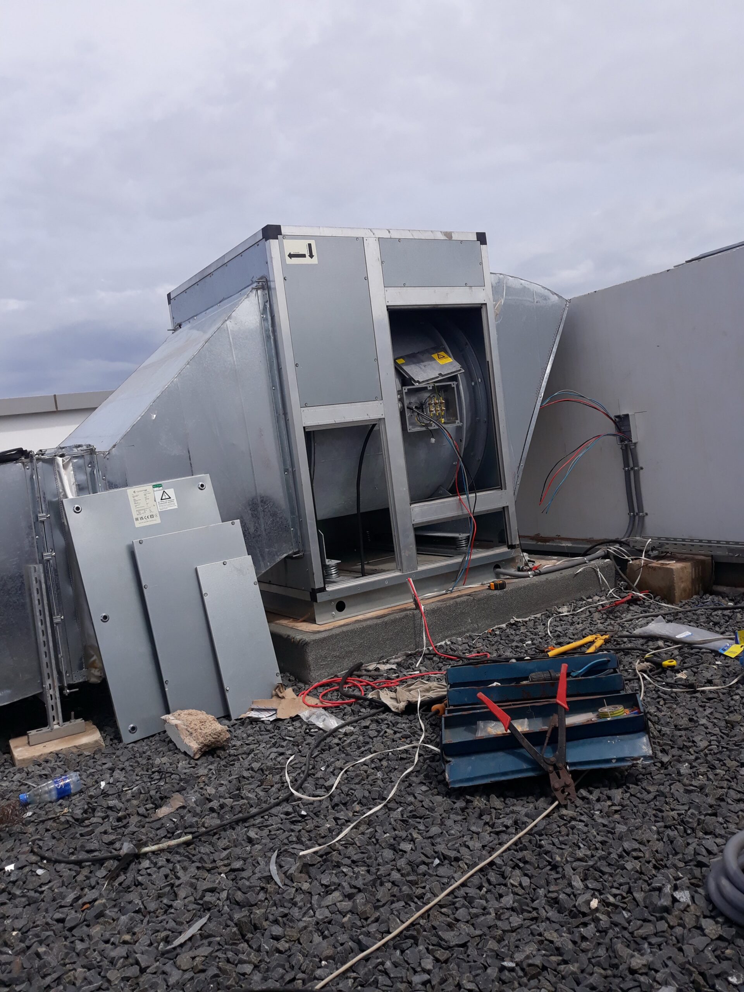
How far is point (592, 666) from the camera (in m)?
2.368
